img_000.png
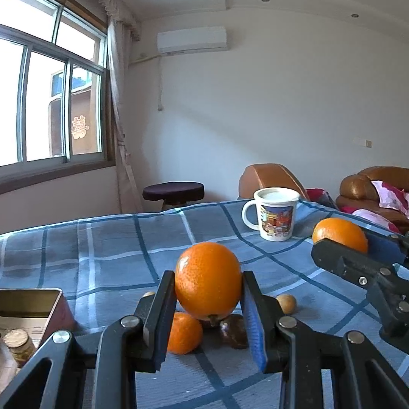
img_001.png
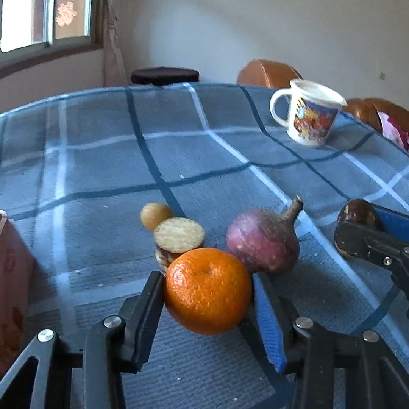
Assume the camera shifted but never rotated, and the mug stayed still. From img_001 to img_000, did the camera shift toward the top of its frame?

yes

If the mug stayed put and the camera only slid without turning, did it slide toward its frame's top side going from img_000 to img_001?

no

